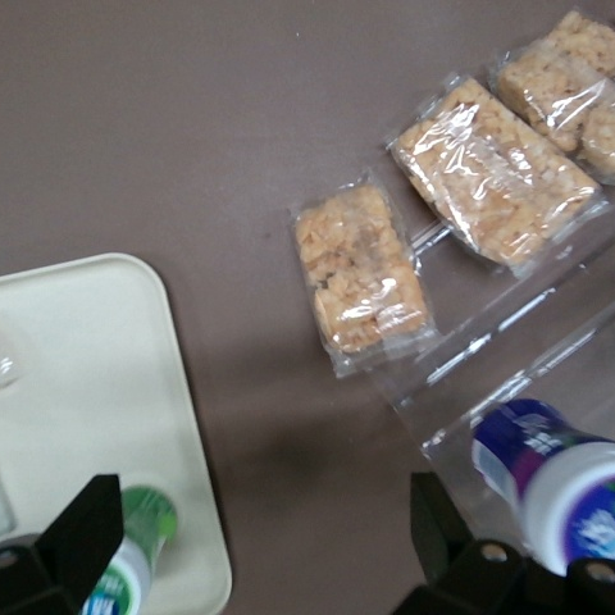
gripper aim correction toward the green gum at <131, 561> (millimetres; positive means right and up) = [-86, -102]
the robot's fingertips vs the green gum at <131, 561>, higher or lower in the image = higher
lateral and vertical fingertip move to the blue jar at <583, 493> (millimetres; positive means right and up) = [+106, -12]
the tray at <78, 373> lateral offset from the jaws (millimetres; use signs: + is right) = -146
